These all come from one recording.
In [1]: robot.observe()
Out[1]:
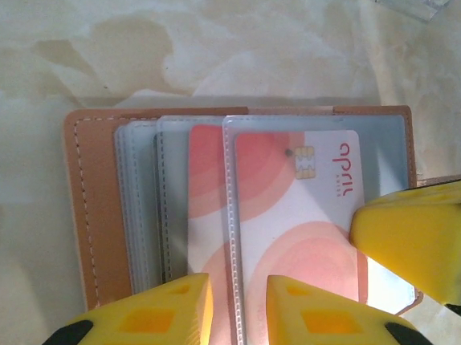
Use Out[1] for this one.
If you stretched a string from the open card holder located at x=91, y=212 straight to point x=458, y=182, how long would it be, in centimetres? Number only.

14.6

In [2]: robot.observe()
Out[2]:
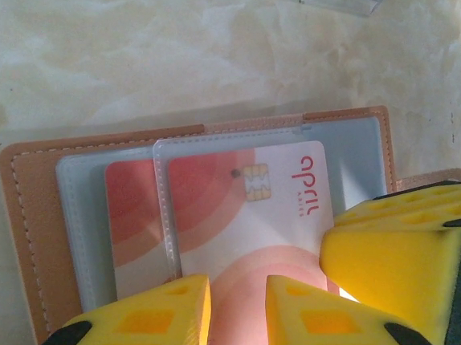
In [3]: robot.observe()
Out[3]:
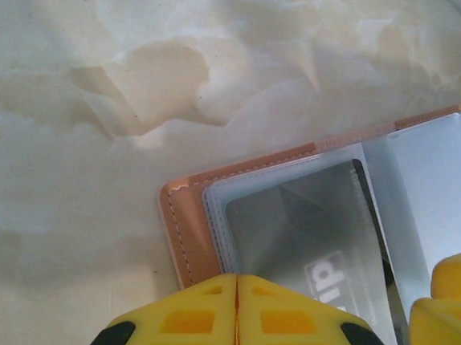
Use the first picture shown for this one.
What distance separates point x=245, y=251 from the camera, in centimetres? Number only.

10.2

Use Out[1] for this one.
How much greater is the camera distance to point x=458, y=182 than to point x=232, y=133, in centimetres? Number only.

3.1

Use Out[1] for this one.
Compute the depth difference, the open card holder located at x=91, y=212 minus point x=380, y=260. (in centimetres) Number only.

-2.5

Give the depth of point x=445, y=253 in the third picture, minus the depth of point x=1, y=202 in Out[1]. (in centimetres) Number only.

5.2

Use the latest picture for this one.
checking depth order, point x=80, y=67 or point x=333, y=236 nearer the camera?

point x=80, y=67

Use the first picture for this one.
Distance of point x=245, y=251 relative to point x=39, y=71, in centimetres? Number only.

7.9

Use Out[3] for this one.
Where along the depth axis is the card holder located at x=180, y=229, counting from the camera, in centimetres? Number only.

9.3

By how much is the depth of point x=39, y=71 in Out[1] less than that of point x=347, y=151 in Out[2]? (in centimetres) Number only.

5.0

